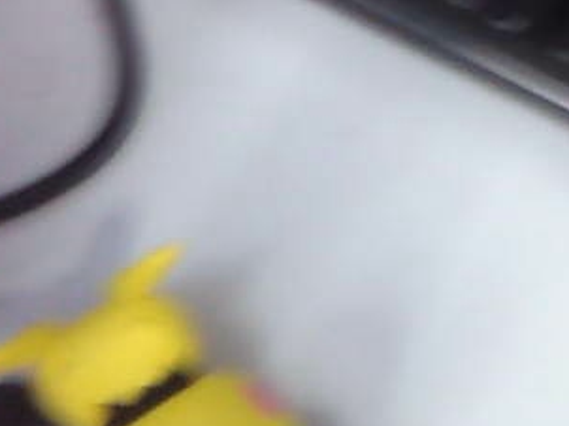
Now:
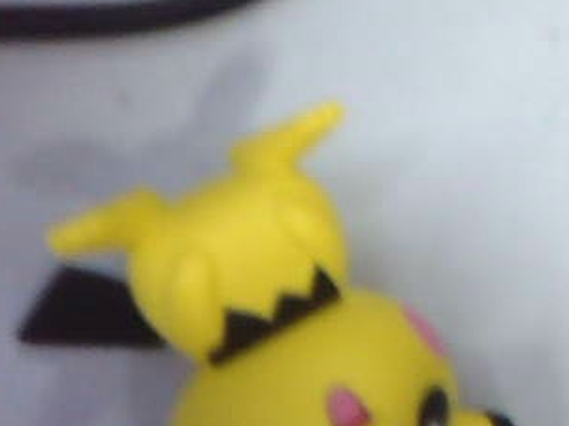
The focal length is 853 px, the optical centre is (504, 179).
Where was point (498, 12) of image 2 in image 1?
[293, 128]
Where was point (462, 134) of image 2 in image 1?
[282, 228]
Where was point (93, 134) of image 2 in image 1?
out of view
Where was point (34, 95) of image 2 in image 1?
out of view
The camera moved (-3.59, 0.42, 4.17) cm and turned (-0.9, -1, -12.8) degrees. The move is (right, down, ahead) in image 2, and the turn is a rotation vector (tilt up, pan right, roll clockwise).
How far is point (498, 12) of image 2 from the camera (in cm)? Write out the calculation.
Same point in image 1: (293, 128)
Lens distortion: small
Corrected for the turn = (293, 128) rotated by (0.9, 1, 12.8) degrees = (326, 71)
Disparity in x = 326 - 498 = -172 px
Pixels from centre = 326 - 504 = -178 px
Depth = (focal length * move right - pixels from centre * move ahead) / disparity = (853 * (-3.59) - (-178) * 4.17) / (-172) = (-3062.27 - (-742.26)) / (-172) = -2320.01 / (-172) = 13.5 cm
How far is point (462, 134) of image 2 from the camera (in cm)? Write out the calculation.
Same point in image 1: (282, 228)
Lens distortion: small
Corrected for the turn = (282, 228) rotated by (0.9, 1, 12.8) degrees = (294, 166)
Disparity in x = 294 - 462 = -168 px
Pixels from centre = 294 - 504 = -210 px
Depth = (focal length * move right - pixels from centre * move ahead) / disparity = (853 * (-3.59) - (-210) * 4.17) / (-168) = (-3062.27 - (-875.7)) / (-168) = -2186.57 / (-168) = 13.0 cm
